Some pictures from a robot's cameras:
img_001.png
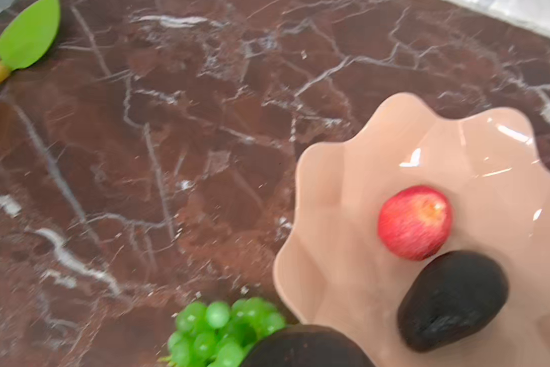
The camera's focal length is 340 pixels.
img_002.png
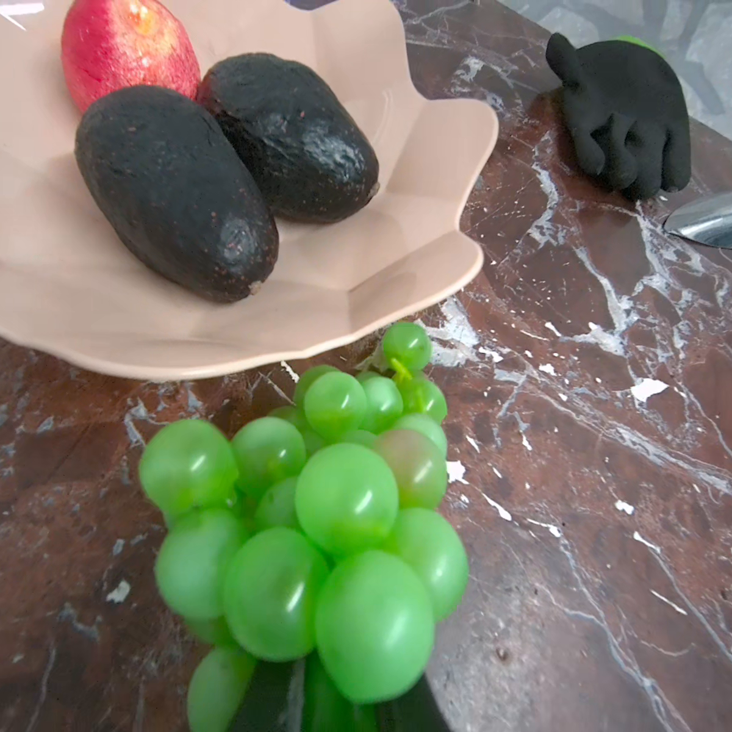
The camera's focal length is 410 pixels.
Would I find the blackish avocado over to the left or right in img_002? left
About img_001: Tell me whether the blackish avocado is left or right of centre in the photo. right
